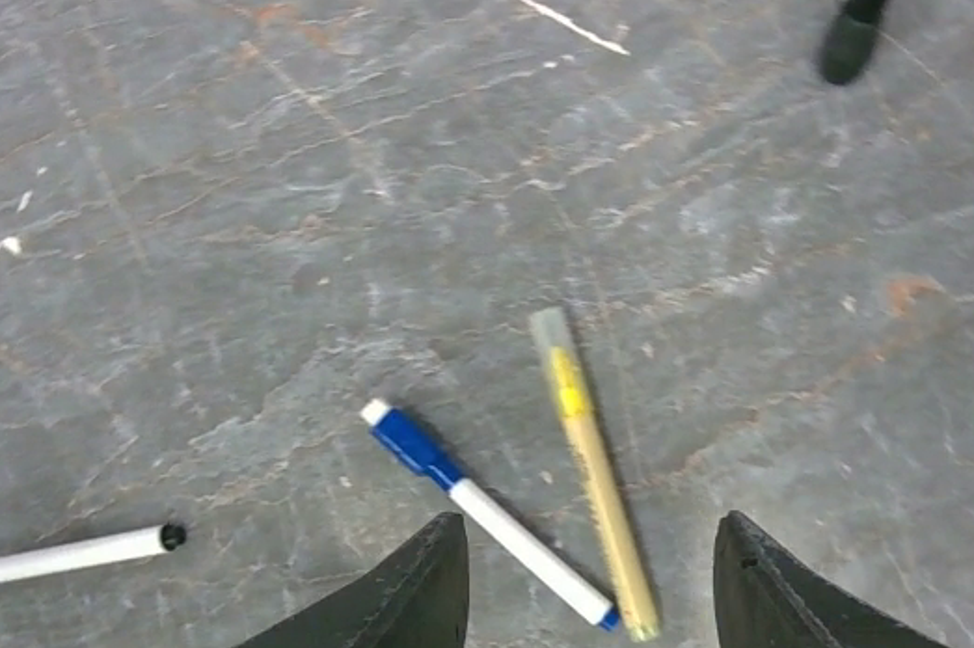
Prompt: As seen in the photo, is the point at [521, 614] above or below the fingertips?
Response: The point at [521, 614] appears below the fingertips in the photo.

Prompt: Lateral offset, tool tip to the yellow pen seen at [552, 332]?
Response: 1.5 cm left to line up with the yellow pen seen at [552, 332].

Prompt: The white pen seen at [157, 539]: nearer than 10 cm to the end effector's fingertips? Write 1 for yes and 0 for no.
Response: 0

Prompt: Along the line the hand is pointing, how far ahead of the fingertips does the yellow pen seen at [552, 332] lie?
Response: I'd say 12.6 cm.

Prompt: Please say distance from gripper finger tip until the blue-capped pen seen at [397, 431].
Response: Roughly 14.6 cm.

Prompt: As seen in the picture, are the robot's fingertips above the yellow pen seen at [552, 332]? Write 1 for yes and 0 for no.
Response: 0.

